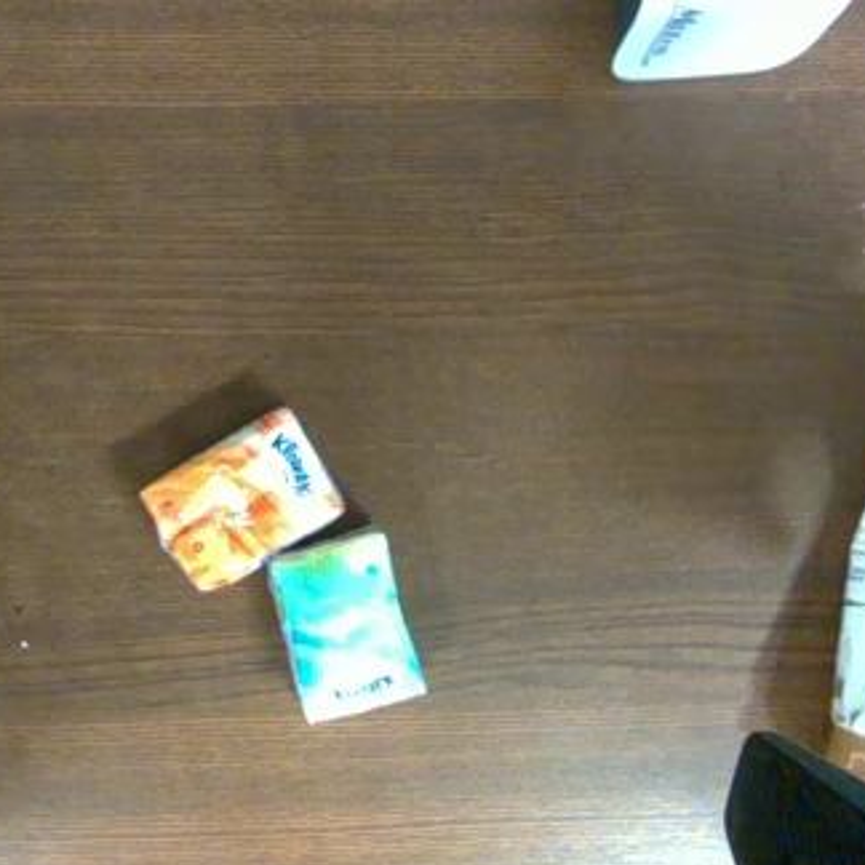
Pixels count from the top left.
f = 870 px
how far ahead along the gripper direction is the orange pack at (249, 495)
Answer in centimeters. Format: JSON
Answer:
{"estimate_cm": 26.1}
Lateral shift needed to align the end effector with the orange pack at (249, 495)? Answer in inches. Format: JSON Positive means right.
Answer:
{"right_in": -1.0}
